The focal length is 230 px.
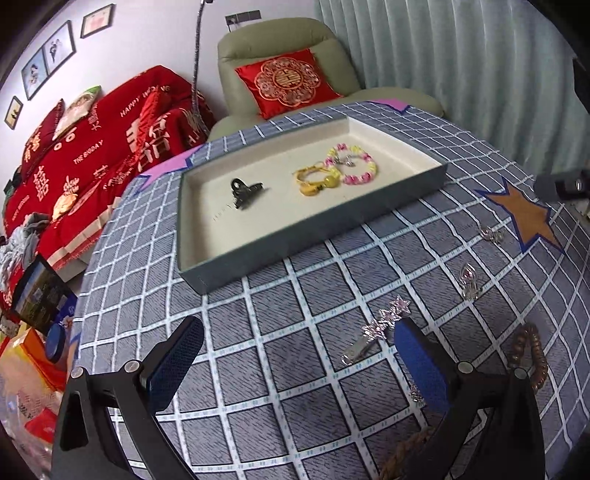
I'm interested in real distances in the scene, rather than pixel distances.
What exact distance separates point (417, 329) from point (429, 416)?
0.071 metres

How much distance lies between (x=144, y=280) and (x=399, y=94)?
1094 mm

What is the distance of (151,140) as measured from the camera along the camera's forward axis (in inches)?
27.02

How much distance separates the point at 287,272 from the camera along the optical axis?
0.612 feet

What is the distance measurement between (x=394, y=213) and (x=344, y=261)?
0.078m

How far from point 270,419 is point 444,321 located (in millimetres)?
135

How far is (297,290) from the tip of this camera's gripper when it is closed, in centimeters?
4.3

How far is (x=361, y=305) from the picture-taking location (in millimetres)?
156

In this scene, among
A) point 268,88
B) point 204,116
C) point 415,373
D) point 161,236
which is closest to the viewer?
point 415,373

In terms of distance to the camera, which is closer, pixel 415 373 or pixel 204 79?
pixel 415 373

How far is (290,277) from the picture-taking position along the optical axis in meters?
0.181

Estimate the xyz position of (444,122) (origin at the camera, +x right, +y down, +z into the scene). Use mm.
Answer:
(328, -290, 367)

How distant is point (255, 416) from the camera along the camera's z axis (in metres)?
0.116

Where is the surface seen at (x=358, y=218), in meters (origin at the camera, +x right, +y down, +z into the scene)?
(0.054, -0.030, 0.198)

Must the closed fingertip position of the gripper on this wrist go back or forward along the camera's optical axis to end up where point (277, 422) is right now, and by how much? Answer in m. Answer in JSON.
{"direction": "back", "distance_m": 0.018}

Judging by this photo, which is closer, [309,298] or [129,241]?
[309,298]

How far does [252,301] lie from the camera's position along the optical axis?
0.568 ft

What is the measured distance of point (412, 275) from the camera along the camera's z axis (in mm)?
162

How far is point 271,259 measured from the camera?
18.9 centimetres

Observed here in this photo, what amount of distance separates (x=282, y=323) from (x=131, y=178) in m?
1.024

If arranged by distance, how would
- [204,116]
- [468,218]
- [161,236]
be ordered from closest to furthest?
[468,218]
[161,236]
[204,116]

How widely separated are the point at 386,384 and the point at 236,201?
9.04 inches

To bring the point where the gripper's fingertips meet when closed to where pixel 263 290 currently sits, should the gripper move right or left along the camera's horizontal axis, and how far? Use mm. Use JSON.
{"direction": "left", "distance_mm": 27}

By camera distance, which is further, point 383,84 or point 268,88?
point 383,84

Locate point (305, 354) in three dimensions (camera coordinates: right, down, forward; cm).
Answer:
(0.5, 6.7, 14.1)

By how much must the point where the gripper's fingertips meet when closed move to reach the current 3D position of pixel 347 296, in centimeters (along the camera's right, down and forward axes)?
(3.7, -0.3, 3.1)

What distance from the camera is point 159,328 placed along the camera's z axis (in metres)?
0.169
